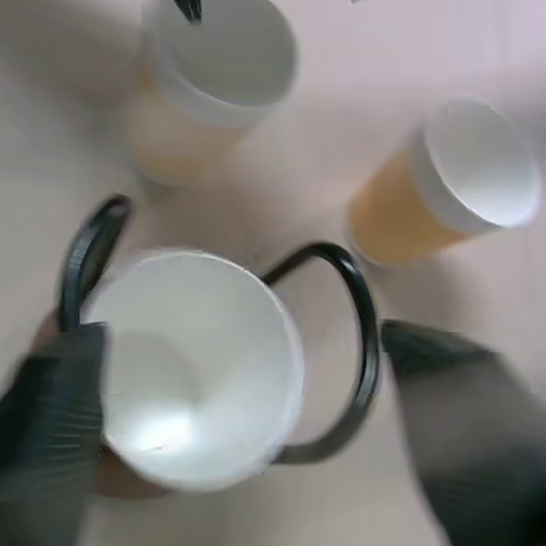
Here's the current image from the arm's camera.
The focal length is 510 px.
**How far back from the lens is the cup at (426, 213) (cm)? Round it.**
About 26 cm

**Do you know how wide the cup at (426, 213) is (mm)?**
About 64 mm

